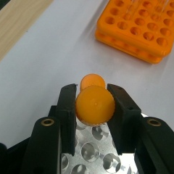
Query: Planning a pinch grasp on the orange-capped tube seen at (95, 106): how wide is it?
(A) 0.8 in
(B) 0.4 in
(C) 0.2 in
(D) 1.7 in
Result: A
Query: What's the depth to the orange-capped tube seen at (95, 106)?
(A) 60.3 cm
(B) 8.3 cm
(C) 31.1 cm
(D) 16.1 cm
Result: B
